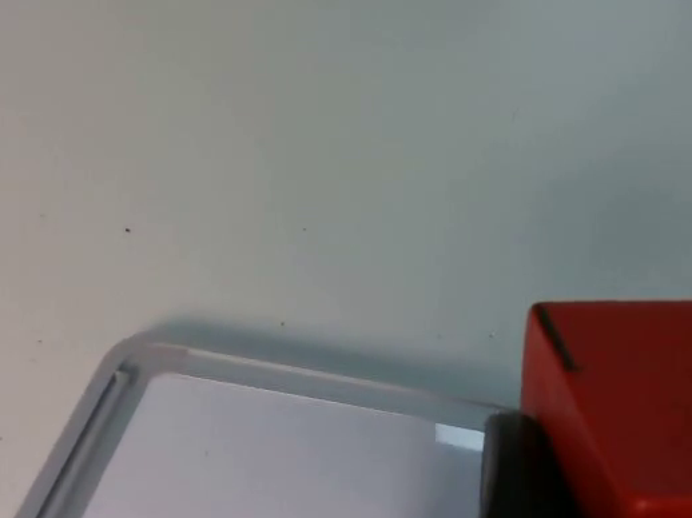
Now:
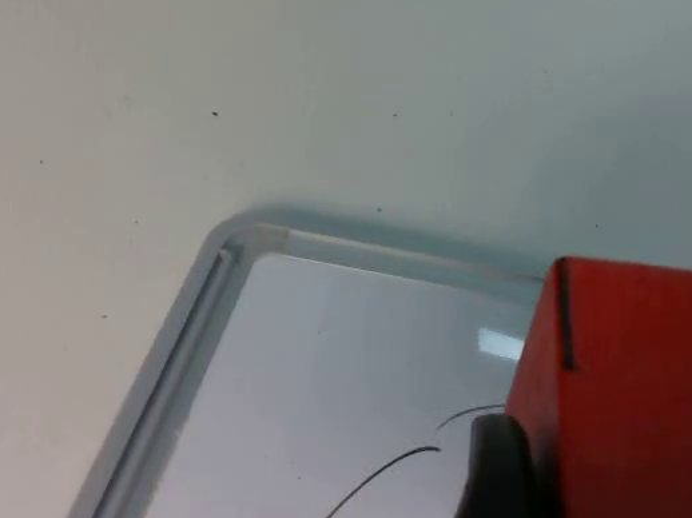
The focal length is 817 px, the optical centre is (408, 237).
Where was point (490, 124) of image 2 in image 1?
[399, 236]
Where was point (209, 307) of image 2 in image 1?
[98, 433]
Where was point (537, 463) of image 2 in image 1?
on the gripper
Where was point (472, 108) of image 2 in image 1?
[382, 220]
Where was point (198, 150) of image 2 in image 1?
[106, 265]
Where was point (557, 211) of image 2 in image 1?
[458, 324]
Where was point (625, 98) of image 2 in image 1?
[530, 209]
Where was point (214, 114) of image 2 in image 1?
[126, 228]
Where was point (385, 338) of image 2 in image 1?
[275, 461]
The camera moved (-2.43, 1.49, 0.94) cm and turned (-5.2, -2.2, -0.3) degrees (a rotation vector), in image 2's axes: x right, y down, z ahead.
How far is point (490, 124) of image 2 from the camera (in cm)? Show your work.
Match in image 1: (399, 236)
Lens distortion: small
Without the rotation = (399, 236) rotated by (5.2, 2.2, 0.3) degrees = (431, 162)
Shift in x = 431 − 490 = -59 px
Pixels from centre = 431 − 408 = 23 px
Depth = (focal length × move right − pixels from centre × move ahead) / shift = (817 × (-2.43) − 23 × 0.94) / (-59) = (-1985.31 − 21.62) / (-59) = -2006.93 / (-59) = 34.0 cm
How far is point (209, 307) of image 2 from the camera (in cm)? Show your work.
Match in image 1: (98, 433)
Lens distortion: small
Without the rotation = (98, 433) rotated by (5.2, 2.2, 0.3) degrees = (138, 352)
Shift in x = 138 − 209 = -71 px
Pixels from centre = 138 − 408 = -270 px
Depth = (focal length × move right − pixels from centre × move ahead) / shift = (817 × (-2.43) − (-270) × 0.94) / (-71) = (-1985.31 − (-253.8)) / (-71) = -1731.51 / (-71) = 24.4 cm
